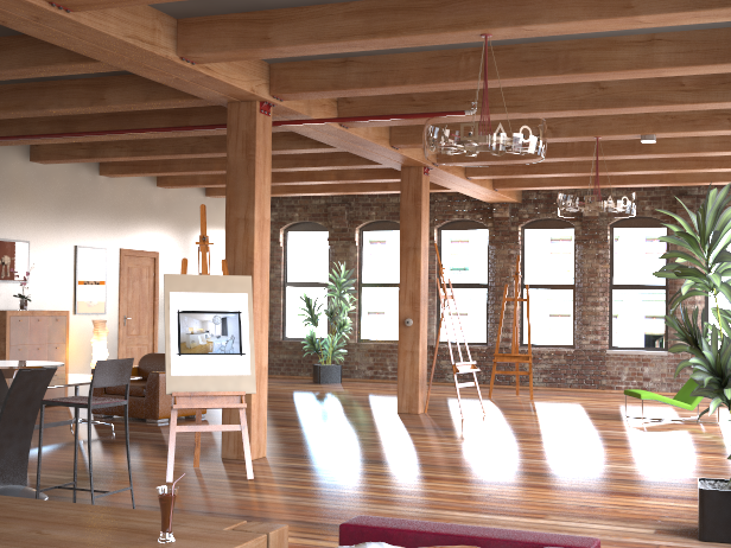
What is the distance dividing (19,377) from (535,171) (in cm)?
880

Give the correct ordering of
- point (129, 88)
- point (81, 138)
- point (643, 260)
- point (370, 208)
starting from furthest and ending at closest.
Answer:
1. point (370, 208)
2. point (643, 260)
3. point (81, 138)
4. point (129, 88)

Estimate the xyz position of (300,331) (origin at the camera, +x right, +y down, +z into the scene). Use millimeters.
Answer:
(-1180, 1052, 19169)

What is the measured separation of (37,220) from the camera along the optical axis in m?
13.7

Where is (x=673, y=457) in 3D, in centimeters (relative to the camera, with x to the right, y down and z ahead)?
(281, 168, 957)

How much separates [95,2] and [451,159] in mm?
2526

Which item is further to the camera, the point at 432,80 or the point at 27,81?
the point at 27,81

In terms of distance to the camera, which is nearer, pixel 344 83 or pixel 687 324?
pixel 687 324

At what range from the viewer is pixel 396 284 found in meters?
18.5

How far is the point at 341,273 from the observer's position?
18.7 metres

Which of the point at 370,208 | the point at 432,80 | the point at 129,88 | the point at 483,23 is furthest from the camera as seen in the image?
the point at 370,208

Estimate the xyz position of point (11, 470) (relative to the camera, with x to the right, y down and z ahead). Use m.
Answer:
(-2.37, 1.31, 7.00)

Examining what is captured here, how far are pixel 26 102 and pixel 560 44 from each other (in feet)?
16.5

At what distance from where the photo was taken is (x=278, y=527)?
12.2 feet

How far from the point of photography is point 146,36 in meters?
7.27

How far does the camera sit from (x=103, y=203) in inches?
591

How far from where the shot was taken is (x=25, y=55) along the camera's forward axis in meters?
8.12

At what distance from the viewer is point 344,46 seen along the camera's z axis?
7.27m

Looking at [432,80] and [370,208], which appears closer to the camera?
[432,80]

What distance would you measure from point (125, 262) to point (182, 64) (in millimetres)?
8227

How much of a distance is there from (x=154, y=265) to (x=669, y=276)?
11.2 metres

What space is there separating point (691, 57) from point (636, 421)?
19.6 feet

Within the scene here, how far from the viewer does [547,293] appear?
1750 centimetres
